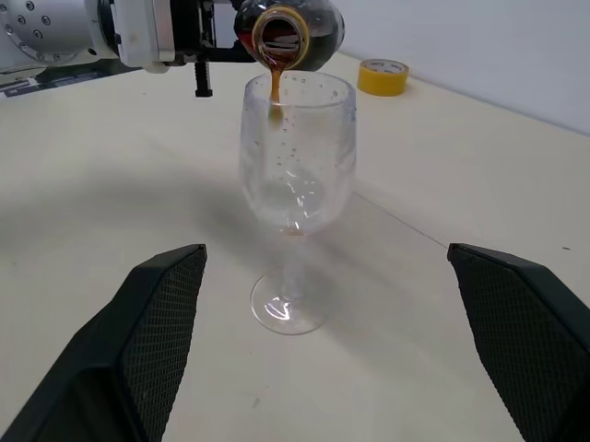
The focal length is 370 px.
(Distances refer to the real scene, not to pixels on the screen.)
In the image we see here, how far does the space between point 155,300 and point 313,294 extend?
0.815ft

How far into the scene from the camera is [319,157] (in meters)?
0.193

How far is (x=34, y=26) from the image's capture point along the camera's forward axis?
250 millimetres

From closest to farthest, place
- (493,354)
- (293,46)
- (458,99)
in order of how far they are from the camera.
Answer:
(493,354) → (293,46) → (458,99)

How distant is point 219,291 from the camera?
30.8 cm

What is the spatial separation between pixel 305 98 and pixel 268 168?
4.6cm

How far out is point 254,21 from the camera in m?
0.189

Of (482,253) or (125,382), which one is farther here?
(482,253)

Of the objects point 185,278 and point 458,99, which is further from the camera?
point 458,99

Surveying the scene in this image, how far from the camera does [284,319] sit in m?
0.289

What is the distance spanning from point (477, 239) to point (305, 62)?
26.9 cm

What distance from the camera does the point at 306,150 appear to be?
0.627 feet

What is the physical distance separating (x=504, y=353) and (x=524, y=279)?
0.055 feet

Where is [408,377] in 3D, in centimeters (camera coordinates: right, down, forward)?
(8.4, 11.0, 25.4)

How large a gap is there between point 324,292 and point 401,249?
0.312 ft

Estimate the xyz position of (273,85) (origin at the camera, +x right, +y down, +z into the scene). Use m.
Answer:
(-0.009, -0.076, 0.201)

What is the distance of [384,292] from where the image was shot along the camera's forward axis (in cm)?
31.0

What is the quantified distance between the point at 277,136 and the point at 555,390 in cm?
15.8

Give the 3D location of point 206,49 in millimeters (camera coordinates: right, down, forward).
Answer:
(-57, -118, 246)

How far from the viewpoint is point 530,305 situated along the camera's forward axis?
0.069 m

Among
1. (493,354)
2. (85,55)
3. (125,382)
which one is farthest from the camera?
(85,55)

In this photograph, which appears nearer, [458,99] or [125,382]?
[125,382]

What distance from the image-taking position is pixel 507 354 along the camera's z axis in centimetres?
7.5
